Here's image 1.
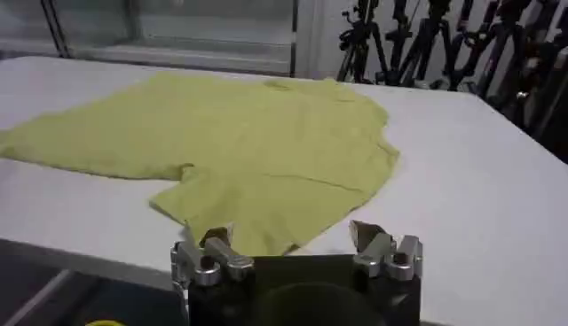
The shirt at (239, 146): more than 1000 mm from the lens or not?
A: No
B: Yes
A
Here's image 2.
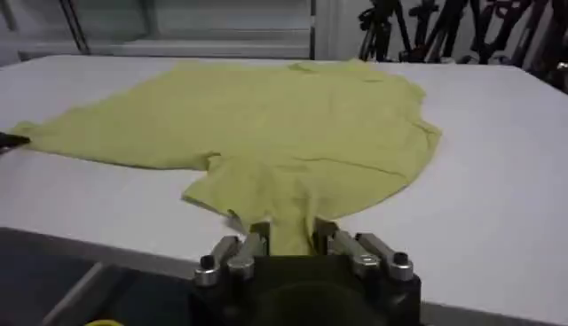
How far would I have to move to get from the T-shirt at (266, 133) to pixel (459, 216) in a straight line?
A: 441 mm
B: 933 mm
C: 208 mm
C
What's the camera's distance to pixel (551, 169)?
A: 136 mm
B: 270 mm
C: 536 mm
B
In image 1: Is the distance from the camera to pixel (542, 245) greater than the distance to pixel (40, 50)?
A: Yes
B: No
B
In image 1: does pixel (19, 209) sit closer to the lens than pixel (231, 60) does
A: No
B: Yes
B
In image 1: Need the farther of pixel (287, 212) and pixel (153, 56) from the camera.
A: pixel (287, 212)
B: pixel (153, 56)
B
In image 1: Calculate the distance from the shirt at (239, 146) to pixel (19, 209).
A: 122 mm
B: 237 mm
B
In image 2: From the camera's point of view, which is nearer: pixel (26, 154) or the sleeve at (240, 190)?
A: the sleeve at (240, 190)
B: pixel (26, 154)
A
